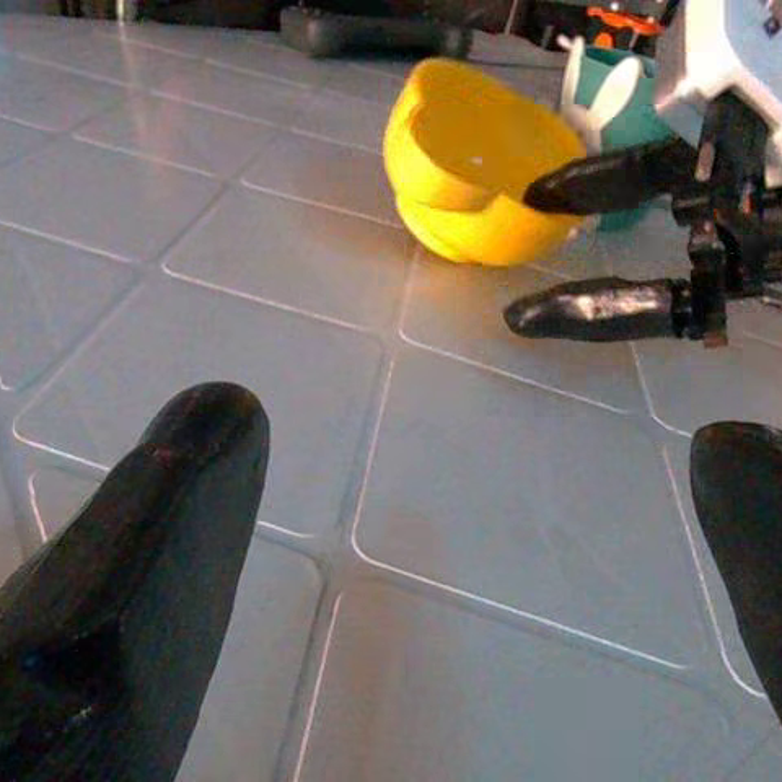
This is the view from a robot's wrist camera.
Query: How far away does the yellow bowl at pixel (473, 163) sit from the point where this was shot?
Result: 32.2 cm
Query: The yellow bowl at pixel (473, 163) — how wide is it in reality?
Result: 9.6 cm
